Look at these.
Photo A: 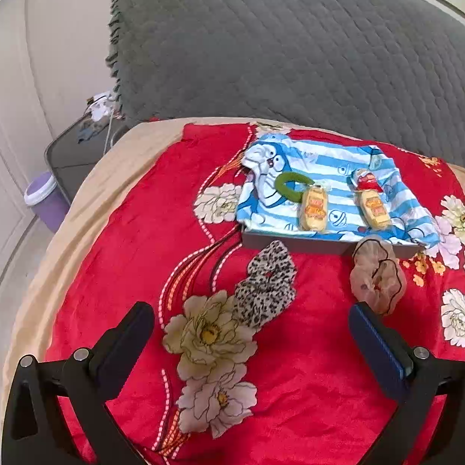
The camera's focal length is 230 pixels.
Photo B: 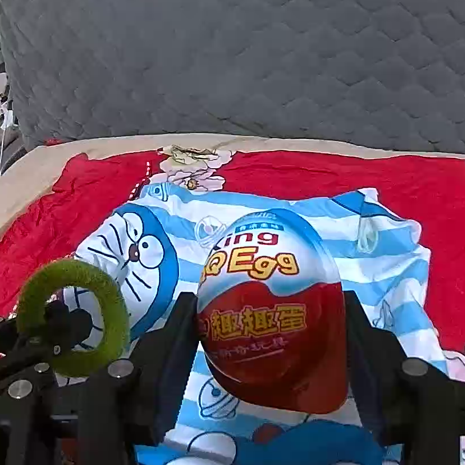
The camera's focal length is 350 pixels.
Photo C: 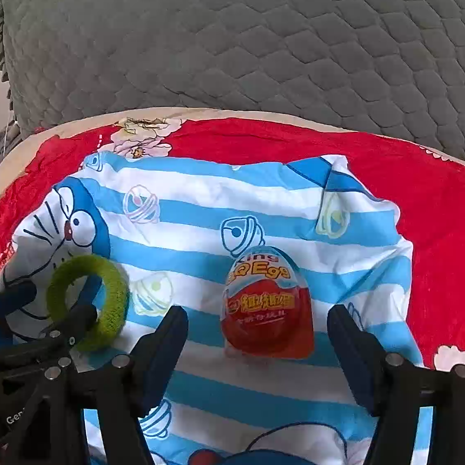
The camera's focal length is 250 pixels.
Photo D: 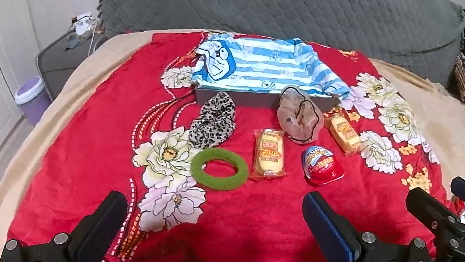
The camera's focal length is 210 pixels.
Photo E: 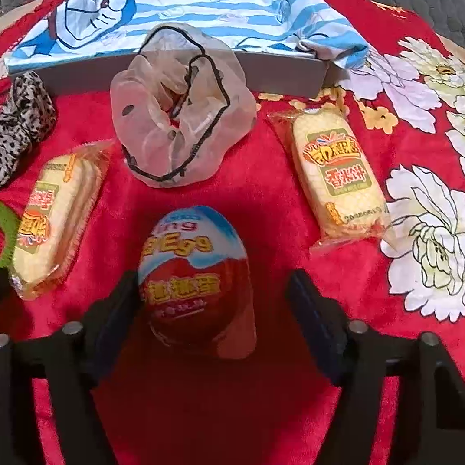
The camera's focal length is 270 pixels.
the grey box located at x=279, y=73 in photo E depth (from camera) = 18.3 cm.
